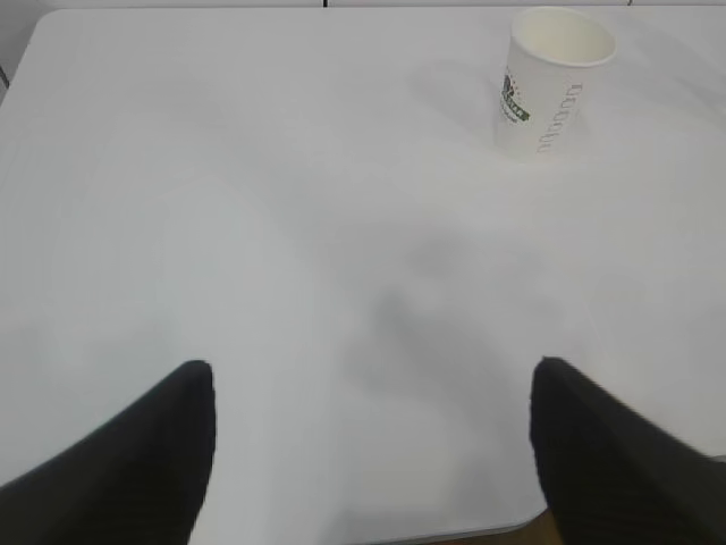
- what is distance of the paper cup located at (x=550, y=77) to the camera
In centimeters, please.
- Roughly 38.0 centimeters
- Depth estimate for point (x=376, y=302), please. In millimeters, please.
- Roughly 348 millimeters
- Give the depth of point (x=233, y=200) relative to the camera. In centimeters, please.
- Roughly 39.6 centimeters
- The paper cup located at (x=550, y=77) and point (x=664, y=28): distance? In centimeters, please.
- Roughly 32.6 centimeters
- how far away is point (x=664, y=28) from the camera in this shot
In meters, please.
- Roughly 0.607 meters
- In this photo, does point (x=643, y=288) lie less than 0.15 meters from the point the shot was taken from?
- No
